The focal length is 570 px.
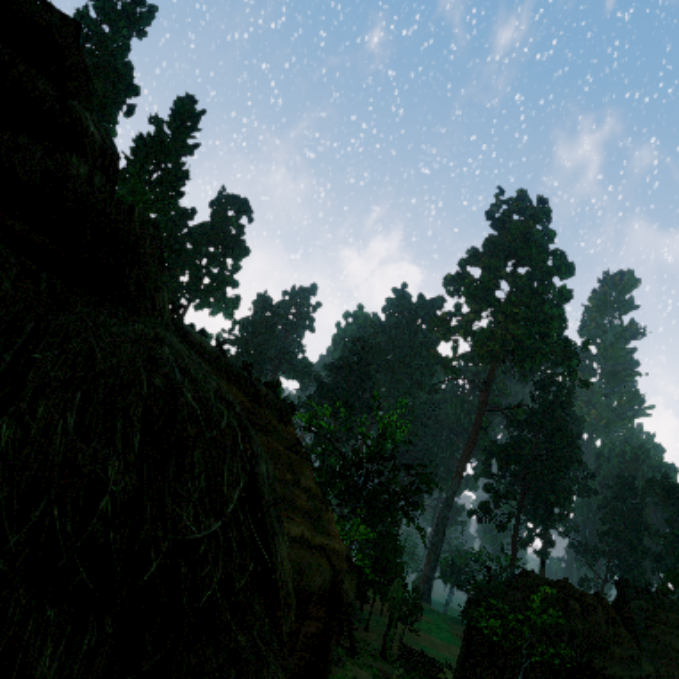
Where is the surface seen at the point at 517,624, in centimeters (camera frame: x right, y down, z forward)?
(788, 1260, 2738)

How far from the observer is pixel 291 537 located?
570 inches

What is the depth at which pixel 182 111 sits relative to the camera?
54626 mm

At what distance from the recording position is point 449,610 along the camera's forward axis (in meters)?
82.0

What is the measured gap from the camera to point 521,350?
230ft

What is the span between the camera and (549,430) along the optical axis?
6918 centimetres

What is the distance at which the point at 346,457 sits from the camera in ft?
130

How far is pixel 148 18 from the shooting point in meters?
56.8

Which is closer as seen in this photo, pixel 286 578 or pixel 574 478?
pixel 286 578

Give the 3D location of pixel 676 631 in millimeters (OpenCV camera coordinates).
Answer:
(18340, 15772, 33911)

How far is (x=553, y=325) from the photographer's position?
68.3 metres

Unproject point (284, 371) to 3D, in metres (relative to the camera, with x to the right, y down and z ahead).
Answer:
(-7.73, 3.89, 77.28)

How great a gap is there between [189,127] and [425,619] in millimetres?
52868

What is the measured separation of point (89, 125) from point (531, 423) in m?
73.0

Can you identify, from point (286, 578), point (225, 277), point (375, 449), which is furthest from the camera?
point (225, 277)

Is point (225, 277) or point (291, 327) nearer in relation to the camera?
point (225, 277)

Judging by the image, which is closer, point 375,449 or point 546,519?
point 375,449

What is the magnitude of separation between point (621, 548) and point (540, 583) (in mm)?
48971

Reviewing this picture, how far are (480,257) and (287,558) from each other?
254 ft

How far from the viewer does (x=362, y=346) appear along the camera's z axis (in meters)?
78.4

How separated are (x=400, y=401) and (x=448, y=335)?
111ft

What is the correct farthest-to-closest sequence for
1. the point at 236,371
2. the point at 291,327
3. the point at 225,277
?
the point at 291,327 > the point at 225,277 > the point at 236,371

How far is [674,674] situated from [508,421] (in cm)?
4193
